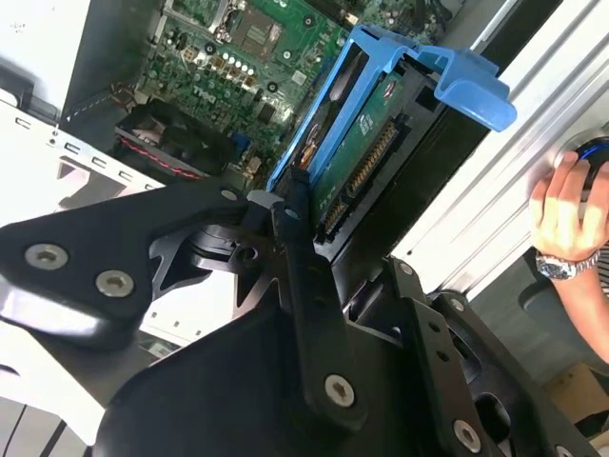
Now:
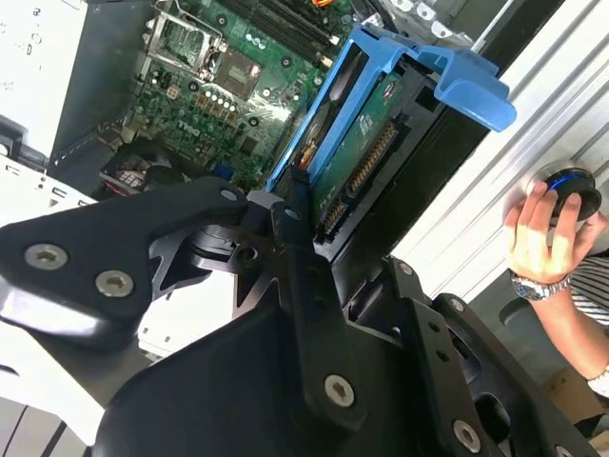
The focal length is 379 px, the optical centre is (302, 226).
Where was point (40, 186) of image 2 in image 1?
[52, 141]
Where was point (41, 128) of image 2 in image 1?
[53, 77]
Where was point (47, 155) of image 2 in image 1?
[59, 109]
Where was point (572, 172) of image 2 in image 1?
[603, 141]
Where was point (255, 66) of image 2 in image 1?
[275, 25]
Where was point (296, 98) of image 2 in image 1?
[318, 60]
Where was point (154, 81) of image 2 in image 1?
[169, 42]
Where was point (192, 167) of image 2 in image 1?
[208, 133]
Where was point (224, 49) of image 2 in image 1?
[243, 7]
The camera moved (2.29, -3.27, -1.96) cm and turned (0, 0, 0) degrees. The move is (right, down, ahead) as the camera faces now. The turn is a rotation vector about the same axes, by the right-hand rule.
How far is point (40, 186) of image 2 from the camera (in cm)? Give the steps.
Same point in image 1: (52, 141)
Lens distortion: small
Corrected for the turn = (52, 141) rotated by (0, 0, 0) degrees = (52, 141)
Shift in y = 141 − 186 = -45 px
Pixels from centre = 141 − 226 = -85 px
Depth = (focal length × move down − pixels from centre × move ahead) / shift = (379 × (-3.27) − (-85) × (-1.96)) / (-45) = (-1239.33 − 166.6) / (-45) = -1405.93 / (-45) = 31.2 cm
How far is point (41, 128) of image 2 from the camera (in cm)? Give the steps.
Same point in image 1: (53, 77)
Lens distortion: small
Corrected for the turn = (53, 77) rotated by (0, 0, 0) degrees = (53, 77)
Shift in y = 77 − 128 = -51 px
Pixels from centre = 77 − 226 = -149 px
Depth = (focal length × move down − pixels from centre × move ahead) / shift = (379 × (-3.27) − (-149) × (-1.96)) / (-51) = (-1239.33 − 292.04) / (-51) = -1531.37 / (-51) = 30.0 cm
